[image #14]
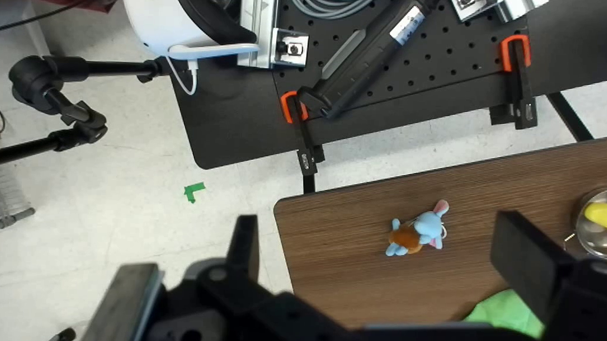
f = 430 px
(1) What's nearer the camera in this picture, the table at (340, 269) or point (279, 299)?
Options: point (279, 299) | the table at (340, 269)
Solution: point (279, 299)
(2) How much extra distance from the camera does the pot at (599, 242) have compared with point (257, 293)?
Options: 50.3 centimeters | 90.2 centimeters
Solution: 50.3 centimeters
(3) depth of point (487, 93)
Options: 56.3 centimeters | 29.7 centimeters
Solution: 56.3 centimeters
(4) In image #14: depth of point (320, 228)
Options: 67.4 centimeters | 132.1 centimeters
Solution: 67.4 centimeters
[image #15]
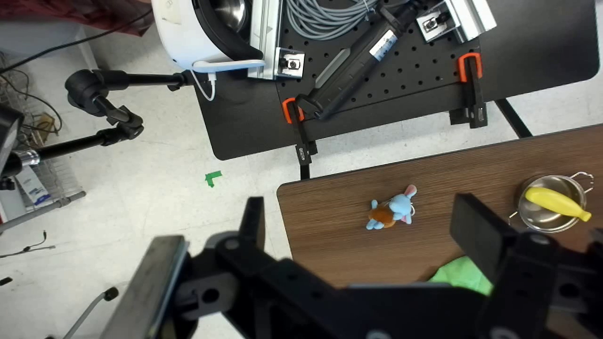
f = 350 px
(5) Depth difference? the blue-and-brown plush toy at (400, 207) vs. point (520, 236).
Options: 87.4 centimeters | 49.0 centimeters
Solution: 49.0 centimeters
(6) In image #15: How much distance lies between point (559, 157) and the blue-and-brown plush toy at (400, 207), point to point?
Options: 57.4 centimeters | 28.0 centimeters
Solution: 28.0 centimeters
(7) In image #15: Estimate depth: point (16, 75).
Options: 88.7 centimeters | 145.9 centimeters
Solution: 145.9 centimeters
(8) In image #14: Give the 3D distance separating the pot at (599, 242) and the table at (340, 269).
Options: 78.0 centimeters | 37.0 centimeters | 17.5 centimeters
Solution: 37.0 centimeters
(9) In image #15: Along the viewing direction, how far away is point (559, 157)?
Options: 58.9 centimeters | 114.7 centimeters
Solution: 58.9 centimeters
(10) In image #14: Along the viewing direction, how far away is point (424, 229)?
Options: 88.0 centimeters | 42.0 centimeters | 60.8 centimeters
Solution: 60.8 centimeters
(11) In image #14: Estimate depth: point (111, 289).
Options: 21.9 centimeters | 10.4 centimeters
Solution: 10.4 centimeters
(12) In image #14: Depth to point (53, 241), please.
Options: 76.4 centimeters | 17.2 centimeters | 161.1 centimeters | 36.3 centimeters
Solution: 161.1 centimeters
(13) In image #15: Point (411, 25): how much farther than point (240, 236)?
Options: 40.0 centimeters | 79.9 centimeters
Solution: 40.0 centimeters
